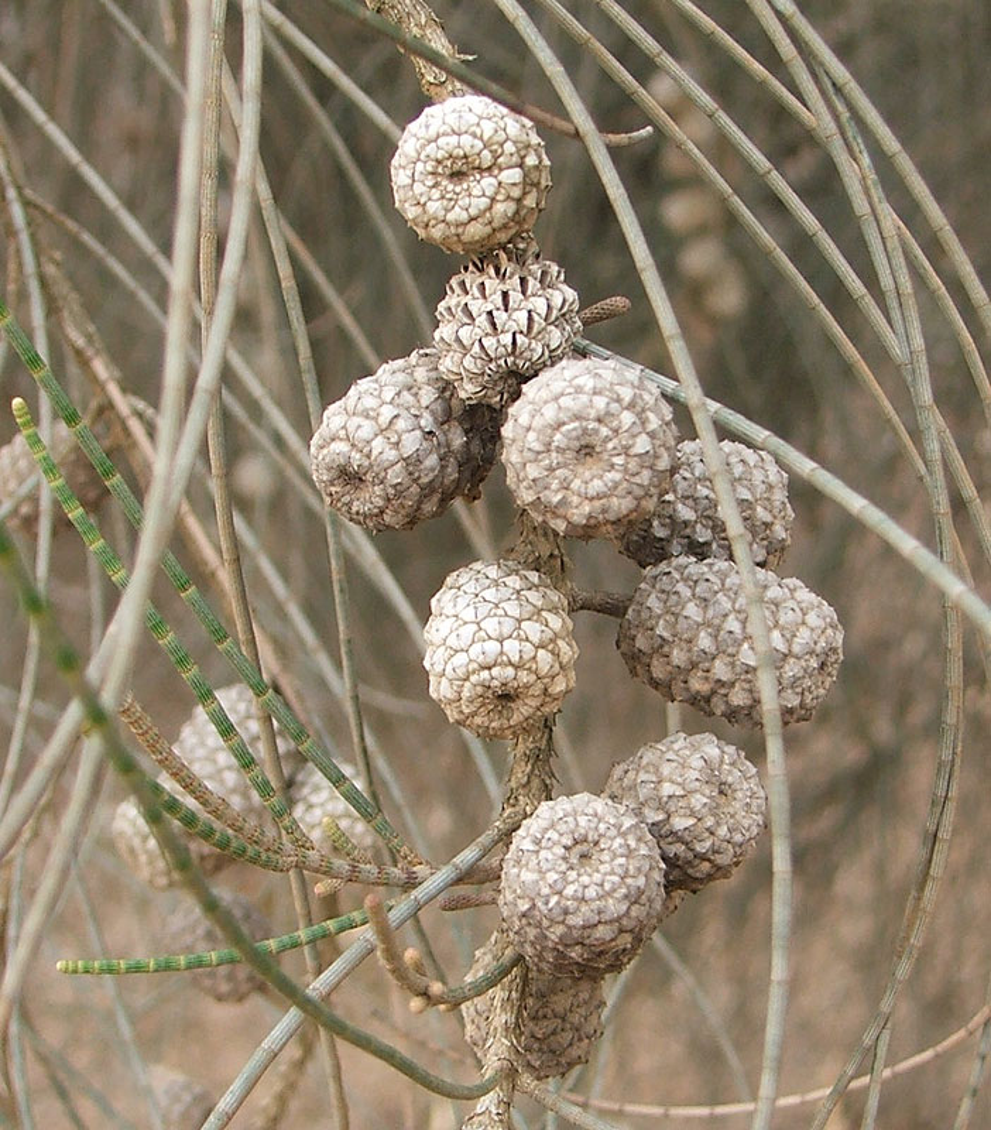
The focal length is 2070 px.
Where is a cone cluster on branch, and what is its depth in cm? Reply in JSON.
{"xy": [523, 610], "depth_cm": 19.7}
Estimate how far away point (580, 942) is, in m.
0.193
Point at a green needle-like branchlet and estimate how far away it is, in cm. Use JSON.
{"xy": [213, 955], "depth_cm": 18.8}
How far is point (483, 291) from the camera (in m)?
0.202
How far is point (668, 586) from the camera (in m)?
0.205
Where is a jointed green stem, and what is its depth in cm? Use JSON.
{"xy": [157, 630], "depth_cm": 19.5}
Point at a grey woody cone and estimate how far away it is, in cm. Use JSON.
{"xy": [719, 641], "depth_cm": 20.2}
